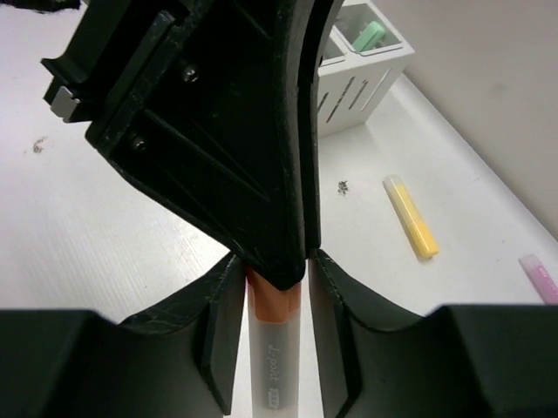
Picture-wise, does getting the yellow highlighter @ [411, 216] to the white container @ [357, 70] require moving it down or up? up
From the white container @ [357, 70], is the gripper toward the right or left edge of the image? left
left or right: which way does the green-capped highlighter @ [370, 37] go to reach the orange-capped highlighter @ [275, 348]? left
Someone wants to drag the orange-capped highlighter @ [275, 348] to the yellow highlighter @ [411, 216]. Do they drag it right or left in the picture? right
